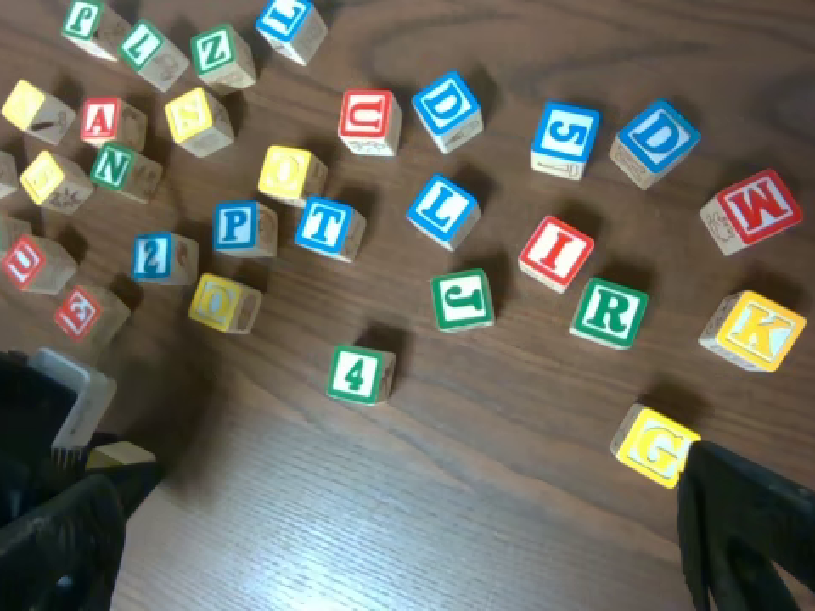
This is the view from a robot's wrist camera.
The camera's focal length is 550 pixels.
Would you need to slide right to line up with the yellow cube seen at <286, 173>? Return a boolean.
false
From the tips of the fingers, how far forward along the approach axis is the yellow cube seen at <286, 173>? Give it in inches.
approximately 10.6 in
